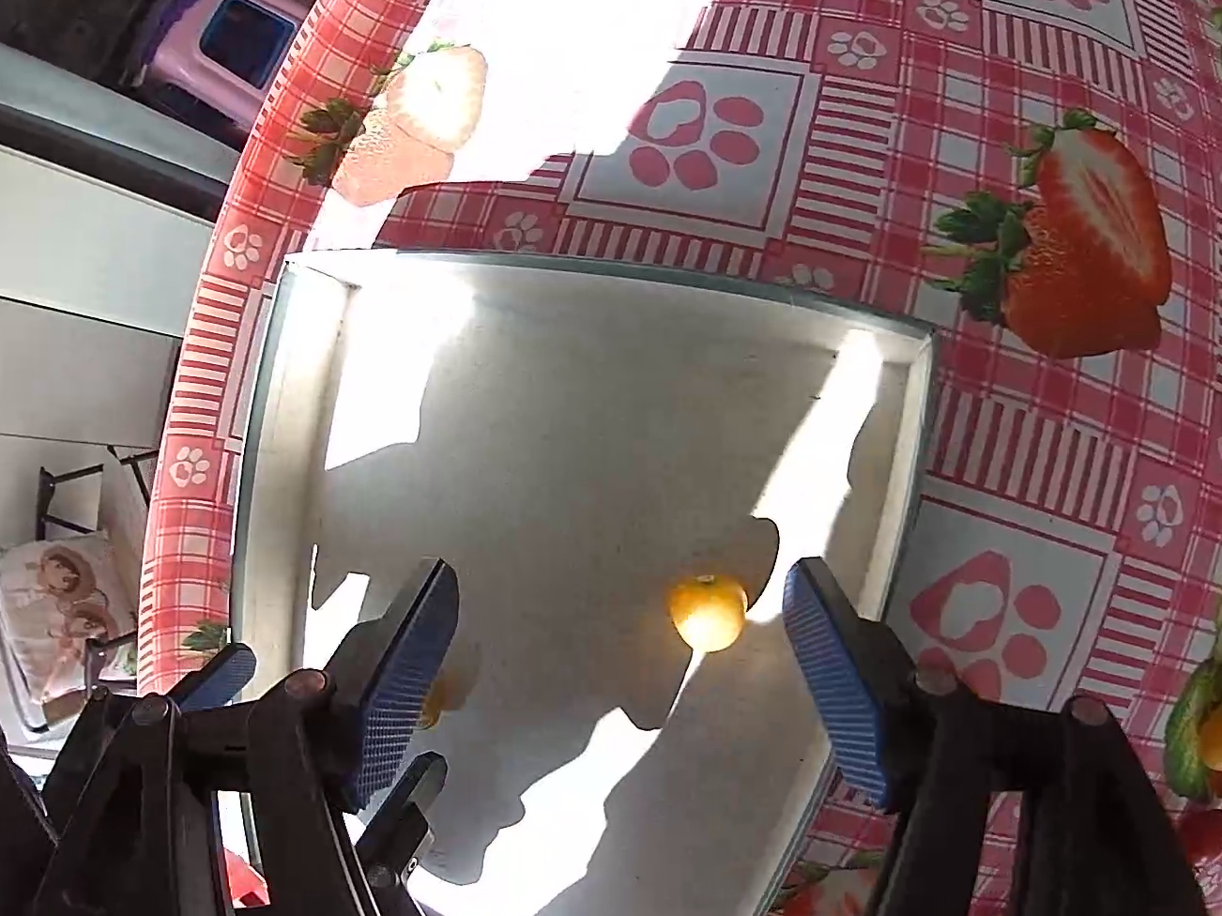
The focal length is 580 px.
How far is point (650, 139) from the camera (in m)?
0.176
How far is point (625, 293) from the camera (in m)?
0.148
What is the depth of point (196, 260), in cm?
99.8
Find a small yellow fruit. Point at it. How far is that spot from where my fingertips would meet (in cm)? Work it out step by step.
Where the fingertips would meet: at (623, 578), depth ≈ 12.9 cm
Small yellow fruit: at (708, 607), depth ≈ 13.7 cm
Ahead = object depth - fingertip depth = 13.7 - 12.9 = 0.8 cm
Right of the fingertips ≈ 2.1 cm
Down from the fingertips ≈ 1.0 cm
Distance = √(ahead² + right² + down²) = √(0.8² + 2.1² + 1.0²) = 2.5 cm
